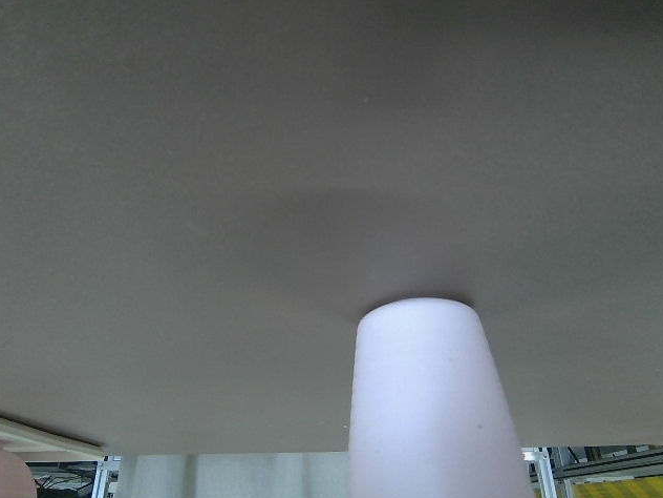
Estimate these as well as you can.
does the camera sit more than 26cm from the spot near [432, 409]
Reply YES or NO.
NO
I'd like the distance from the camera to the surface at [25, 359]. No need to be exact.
28cm
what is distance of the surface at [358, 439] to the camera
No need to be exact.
19cm
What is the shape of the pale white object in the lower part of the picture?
It is a smooth, rounded form that tapers towards its top end in the picture.
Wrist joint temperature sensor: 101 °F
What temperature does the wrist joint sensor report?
The wrist joint sensor reports 101 °F.
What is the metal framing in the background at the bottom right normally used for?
It is normally used to build a support structure for equipment.
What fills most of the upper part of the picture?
A plain grey surface
